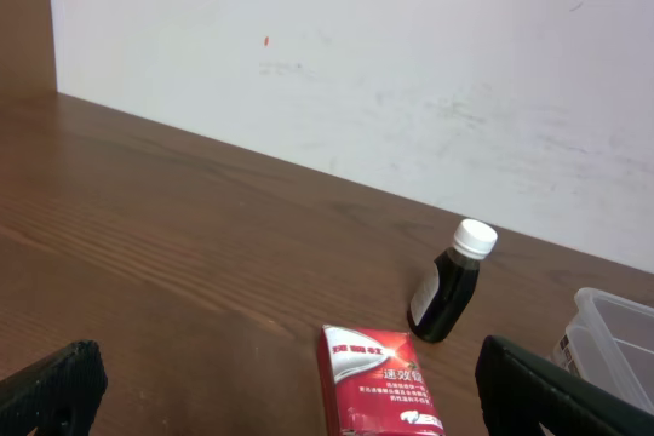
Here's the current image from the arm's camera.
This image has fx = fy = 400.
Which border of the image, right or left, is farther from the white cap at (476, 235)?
left
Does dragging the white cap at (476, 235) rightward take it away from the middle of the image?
yes
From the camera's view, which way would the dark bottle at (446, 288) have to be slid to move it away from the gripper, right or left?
right
